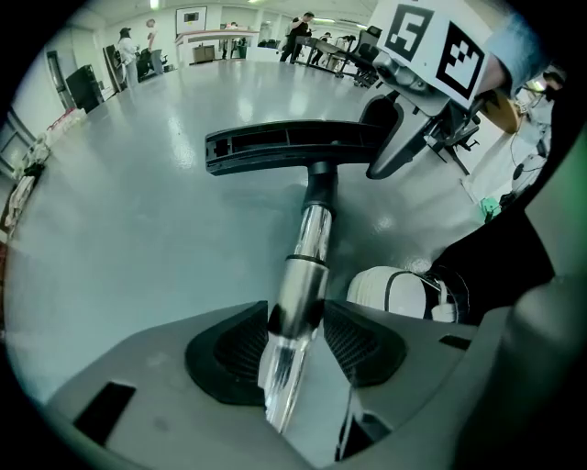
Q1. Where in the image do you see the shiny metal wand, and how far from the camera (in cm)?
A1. (x=308, y=241), 13.8 centimeters

